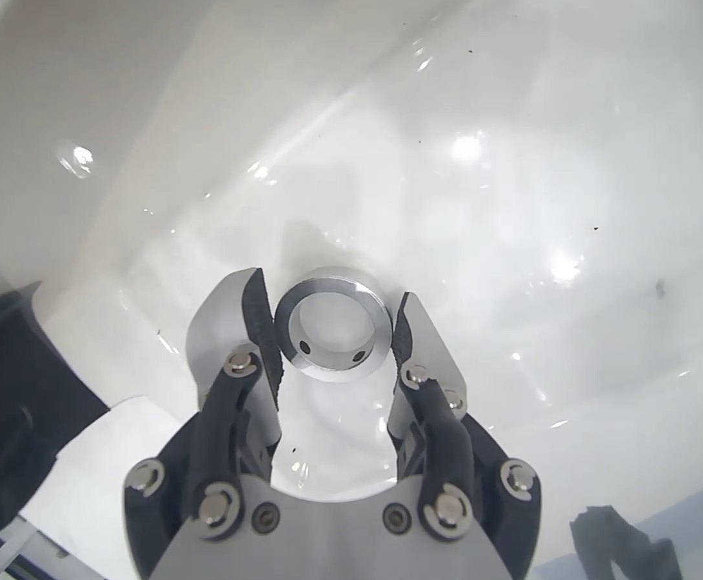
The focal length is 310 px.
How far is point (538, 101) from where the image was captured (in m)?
0.108

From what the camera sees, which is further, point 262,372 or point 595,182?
point 595,182

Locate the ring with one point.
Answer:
(333, 370)

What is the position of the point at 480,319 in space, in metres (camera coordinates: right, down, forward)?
(0.057, 0.013, 0.138)

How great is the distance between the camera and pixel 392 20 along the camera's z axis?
0.101 metres

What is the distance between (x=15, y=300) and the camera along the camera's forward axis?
101mm

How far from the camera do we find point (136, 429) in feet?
0.609

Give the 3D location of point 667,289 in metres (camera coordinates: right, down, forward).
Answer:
(0.130, 0.000, 0.125)

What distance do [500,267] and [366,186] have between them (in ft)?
0.209

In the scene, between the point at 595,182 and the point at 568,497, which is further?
the point at 568,497

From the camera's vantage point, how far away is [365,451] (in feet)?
0.562

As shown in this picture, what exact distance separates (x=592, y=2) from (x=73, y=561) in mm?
2946

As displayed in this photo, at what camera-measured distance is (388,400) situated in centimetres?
15.7

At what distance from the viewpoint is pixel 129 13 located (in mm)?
110

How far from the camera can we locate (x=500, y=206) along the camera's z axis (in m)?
0.121

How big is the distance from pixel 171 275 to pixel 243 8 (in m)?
0.113

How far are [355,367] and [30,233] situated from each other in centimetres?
18.3

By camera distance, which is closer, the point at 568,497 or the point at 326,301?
the point at 326,301
